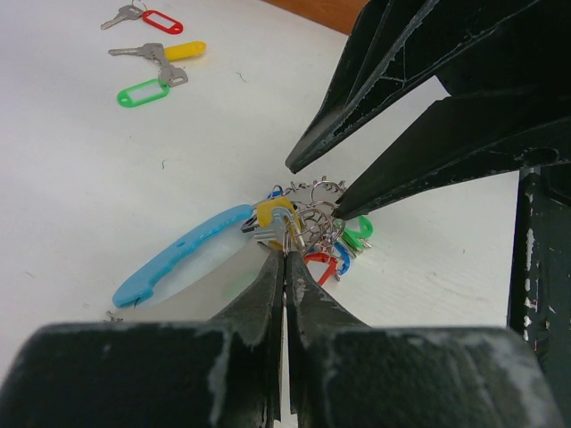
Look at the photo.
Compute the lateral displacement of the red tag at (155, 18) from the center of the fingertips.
145 mm to the left
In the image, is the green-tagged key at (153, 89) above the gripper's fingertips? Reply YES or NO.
YES
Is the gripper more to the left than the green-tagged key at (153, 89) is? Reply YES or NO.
NO
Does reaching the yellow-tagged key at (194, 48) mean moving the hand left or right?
Left
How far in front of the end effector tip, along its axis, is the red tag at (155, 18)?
Around 331 mm
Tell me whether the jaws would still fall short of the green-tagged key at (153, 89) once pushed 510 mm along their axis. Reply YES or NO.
NO
